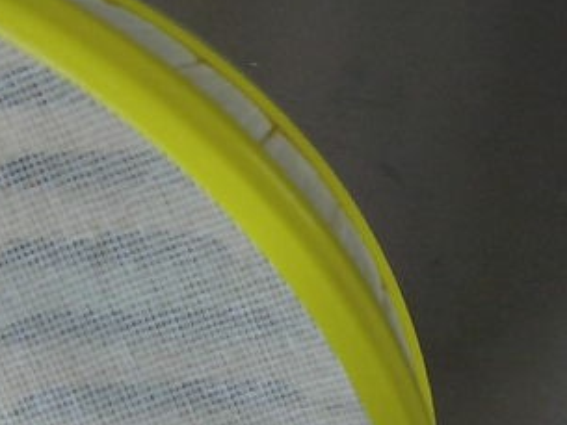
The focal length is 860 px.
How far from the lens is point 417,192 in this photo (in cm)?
30.6

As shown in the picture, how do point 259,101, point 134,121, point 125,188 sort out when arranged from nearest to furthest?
point 134,121 → point 259,101 → point 125,188

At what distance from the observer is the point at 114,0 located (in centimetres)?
13.4

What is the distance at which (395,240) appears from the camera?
0.309 m

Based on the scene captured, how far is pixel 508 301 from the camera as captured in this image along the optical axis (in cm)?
31.2

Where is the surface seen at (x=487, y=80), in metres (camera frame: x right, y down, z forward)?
(0.071, -0.046, 0.298)

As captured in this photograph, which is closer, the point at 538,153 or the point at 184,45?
the point at 184,45

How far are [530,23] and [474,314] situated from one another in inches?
4.17

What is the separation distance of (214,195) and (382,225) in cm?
19.2

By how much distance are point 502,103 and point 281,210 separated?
0.646ft

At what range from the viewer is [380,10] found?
0.969 ft

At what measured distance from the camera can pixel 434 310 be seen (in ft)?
1.029

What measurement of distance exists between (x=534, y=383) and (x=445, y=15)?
139 millimetres

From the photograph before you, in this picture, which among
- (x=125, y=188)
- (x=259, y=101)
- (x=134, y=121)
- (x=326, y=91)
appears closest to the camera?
(x=134, y=121)

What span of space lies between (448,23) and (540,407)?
0.147 metres

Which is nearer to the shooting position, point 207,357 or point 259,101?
point 259,101

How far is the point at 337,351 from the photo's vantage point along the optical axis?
12.6 centimetres

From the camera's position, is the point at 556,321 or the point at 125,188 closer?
the point at 125,188

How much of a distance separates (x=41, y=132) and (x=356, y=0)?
15.9cm

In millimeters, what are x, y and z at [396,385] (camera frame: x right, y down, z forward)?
(17, 26, 127)

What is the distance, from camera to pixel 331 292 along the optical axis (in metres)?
0.123

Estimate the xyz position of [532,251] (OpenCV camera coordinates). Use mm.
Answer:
(91, 14, 308)

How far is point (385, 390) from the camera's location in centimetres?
12.7
